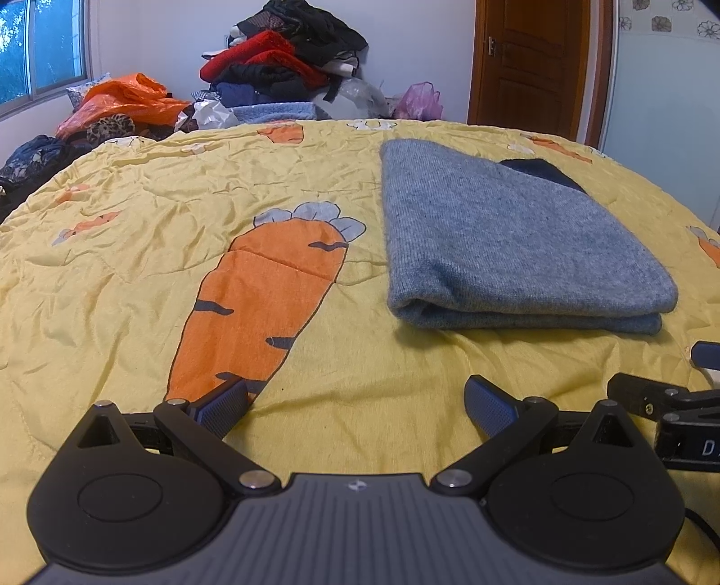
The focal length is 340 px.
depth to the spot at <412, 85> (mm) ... 1785
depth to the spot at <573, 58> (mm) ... 1581
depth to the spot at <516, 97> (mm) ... 1881
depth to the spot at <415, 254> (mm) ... 170
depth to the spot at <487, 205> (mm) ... 222
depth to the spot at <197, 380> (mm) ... 152
